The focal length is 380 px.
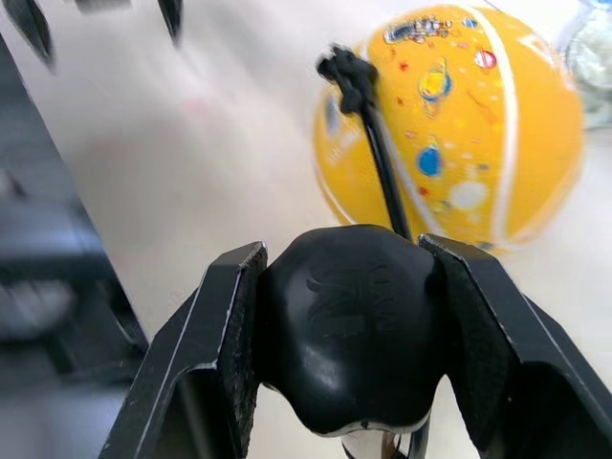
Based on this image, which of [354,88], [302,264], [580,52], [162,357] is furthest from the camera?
[580,52]

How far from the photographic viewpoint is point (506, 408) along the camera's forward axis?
0.060m

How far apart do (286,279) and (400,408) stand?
1.28 inches

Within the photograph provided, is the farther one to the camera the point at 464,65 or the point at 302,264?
the point at 464,65

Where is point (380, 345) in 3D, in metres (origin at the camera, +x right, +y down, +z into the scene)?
(0.014, 0.022, 0.070)

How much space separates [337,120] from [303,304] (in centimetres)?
15.8

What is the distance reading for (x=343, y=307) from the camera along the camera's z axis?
2.86 inches

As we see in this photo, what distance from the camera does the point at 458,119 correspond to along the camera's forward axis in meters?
0.185

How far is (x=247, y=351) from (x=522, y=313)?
50 millimetres

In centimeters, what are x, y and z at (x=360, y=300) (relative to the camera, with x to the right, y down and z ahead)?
(1.1, 1.4, 7.3)

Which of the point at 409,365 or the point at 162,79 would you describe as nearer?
the point at 409,365

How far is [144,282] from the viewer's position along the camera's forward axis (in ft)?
0.943

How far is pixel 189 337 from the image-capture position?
0.204ft

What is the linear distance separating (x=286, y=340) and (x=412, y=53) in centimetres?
18.1

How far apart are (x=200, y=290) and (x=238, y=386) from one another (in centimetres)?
1.9

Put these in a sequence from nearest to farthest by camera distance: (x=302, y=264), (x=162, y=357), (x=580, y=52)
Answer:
(x=162, y=357), (x=302, y=264), (x=580, y=52)

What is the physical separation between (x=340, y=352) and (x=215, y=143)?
0.308 metres

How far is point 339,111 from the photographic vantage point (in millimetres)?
190

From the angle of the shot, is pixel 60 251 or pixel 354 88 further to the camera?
pixel 60 251

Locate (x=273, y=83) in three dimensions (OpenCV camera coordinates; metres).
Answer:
(-0.033, -0.143, 0.376)

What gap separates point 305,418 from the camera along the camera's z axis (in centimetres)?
7.0

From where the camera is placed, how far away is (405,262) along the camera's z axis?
7.9cm

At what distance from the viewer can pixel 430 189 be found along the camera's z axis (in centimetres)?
19.4
